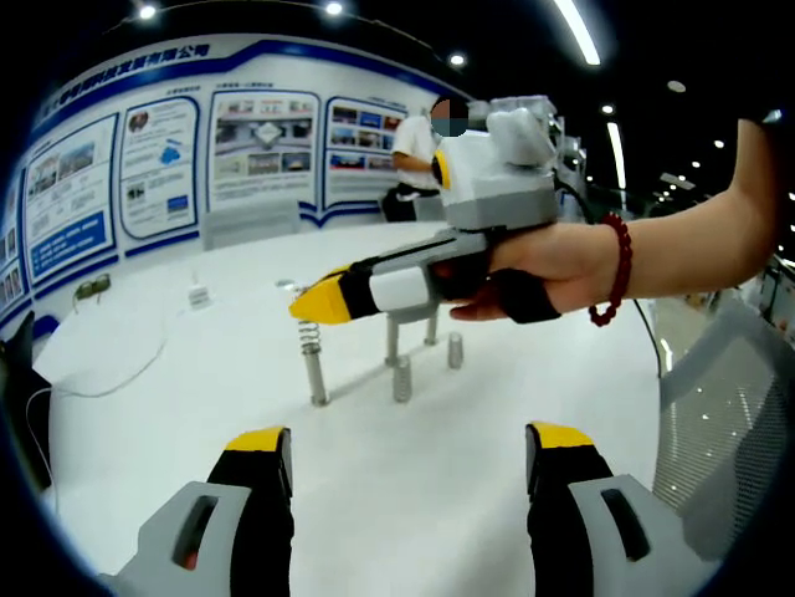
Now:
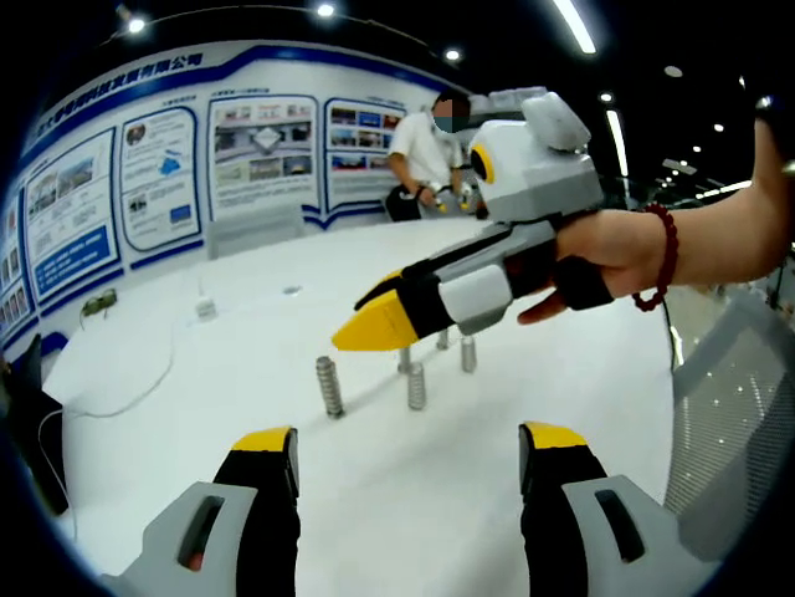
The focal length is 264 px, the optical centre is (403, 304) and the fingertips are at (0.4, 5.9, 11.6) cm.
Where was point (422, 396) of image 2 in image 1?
[407, 389]
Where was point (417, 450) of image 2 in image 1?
[403, 442]
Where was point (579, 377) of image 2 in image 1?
[567, 379]
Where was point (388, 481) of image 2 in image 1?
[375, 473]
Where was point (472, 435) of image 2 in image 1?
[457, 429]
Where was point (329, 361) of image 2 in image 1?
[314, 348]
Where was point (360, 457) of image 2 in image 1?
[345, 445]
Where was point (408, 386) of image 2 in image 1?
[394, 378]
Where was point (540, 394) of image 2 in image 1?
[527, 394]
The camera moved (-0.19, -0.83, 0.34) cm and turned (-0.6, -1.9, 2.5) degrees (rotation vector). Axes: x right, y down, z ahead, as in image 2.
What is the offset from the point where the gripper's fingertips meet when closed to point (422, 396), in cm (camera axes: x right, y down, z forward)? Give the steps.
In image 1: (407, 389)
Lens distortion: too large to triangulate
Depth ≈ 22.0 cm
Right of the camera ≈ 1.6 cm
Down from the camera ≈ 8.0 cm
Offset = (right, down, depth) - fingertips = (1.6, 8.0, 22.0) - (0.4, 5.9, 11.6) = (1.2, 2.1, 10.4) cm
Would the fingertips close on that exact spot? no
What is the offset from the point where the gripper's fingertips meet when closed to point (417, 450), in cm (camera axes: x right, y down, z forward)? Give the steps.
In image 1: (403, 442)
Lens distortion: too large to triangulate
Depth ≈ 17.6 cm
Right of the camera ≈ 1.1 cm
Down from the camera ≈ 10.9 cm
Offset = (right, down, depth) - fingertips = (1.1, 10.9, 17.6) - (0.4, 5.9, 11.6) = (0.7, 5.0, 6.0) cm
Would the fingertips close on that exact spot? no
